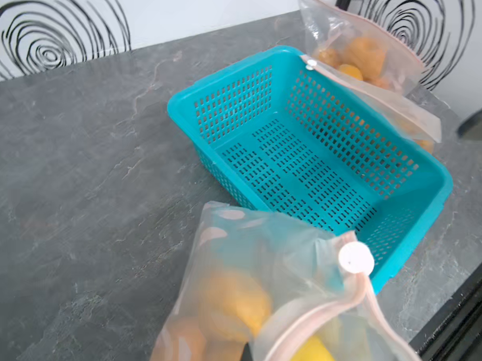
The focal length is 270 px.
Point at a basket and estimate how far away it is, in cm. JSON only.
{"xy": [302, 152], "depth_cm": 49.6}
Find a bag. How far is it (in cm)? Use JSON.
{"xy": [355, 53], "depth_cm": 51.7}
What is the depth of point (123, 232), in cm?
37.7
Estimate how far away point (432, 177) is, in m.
0.389
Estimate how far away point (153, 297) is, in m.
0.344
